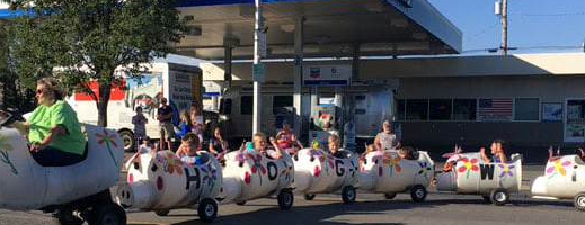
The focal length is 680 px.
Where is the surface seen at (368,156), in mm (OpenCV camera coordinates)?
(1290, 761, 11776)

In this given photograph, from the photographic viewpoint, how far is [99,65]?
59.4 ft

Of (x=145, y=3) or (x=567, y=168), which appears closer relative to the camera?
(x=567, y=168)

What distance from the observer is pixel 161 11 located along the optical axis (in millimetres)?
18309

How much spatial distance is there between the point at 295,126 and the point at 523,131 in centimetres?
1678

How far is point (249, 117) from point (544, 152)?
11958 mm

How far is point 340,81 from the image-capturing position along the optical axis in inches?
845

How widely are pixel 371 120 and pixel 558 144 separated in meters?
13.5

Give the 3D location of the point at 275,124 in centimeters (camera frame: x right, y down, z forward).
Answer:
(-65, 45, 2620)

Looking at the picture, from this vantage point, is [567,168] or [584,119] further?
[584,119]

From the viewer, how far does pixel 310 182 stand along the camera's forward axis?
10937 mm

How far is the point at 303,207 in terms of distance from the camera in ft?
35.0

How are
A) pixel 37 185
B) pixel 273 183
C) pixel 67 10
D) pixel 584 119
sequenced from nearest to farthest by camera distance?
pixel 37 185
pixel 273 183
pixel 67 10
pixel 584 119

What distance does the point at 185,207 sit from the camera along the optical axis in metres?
8.84

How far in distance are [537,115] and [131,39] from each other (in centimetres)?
2367

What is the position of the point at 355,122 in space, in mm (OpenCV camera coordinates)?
(2280, 344, 24858)

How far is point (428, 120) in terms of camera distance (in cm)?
3670

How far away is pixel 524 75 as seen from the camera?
34.4 m

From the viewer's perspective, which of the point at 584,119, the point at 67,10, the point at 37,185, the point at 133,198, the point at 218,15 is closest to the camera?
the point at 37,185

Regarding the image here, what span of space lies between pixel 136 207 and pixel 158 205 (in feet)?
0.91

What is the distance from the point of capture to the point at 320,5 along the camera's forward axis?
22.7 meters

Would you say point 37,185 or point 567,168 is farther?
point 567,168

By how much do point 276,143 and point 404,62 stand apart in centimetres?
2546
